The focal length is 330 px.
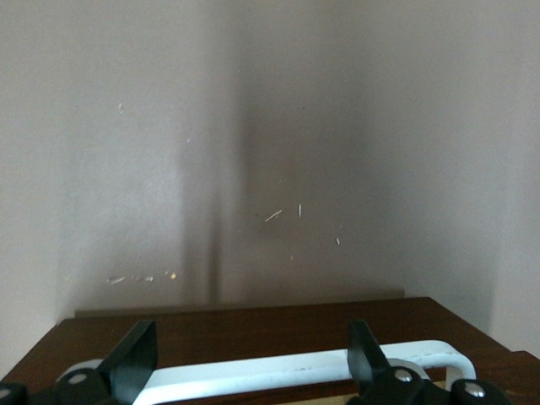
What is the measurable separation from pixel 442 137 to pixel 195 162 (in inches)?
9.18

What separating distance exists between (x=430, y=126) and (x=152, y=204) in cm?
26.4

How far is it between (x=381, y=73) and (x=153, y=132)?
0.674ft

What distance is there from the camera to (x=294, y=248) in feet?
0.99

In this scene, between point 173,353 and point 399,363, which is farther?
point 173,353

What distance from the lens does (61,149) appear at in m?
0.25

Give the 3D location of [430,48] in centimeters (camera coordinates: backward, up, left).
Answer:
(-29.7, 14.5, -14.5)

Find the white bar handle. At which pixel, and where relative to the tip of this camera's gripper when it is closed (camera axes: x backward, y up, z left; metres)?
(294, 369), offset (0.010, -0.015, -0.021)

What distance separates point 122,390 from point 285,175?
0.682 feet

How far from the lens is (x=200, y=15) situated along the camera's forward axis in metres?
0.26

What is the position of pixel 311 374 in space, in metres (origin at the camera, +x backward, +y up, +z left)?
(-0.155, -0.080, -0.019)

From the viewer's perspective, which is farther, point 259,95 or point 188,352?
point 259,95

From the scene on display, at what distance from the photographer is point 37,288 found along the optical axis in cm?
26.4

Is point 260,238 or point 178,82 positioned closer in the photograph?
point 178,82

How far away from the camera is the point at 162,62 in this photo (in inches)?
10.14

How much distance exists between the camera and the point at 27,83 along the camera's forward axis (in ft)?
0.79

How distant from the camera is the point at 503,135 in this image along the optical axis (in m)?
0.32

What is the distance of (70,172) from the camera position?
0.841 feet
